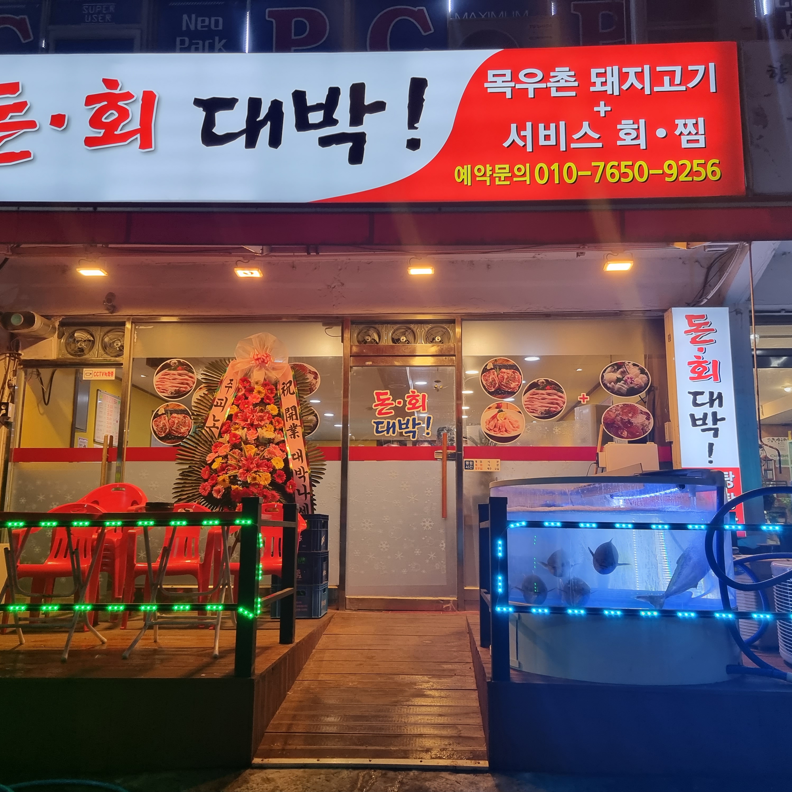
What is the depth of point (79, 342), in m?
6.528
